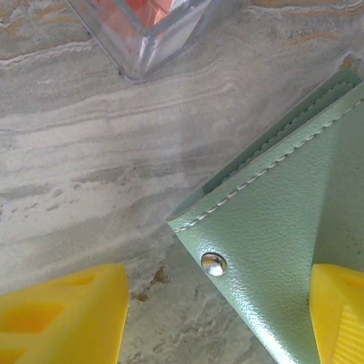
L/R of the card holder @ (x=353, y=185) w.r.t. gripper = right
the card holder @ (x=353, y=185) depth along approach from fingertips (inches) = 0.4
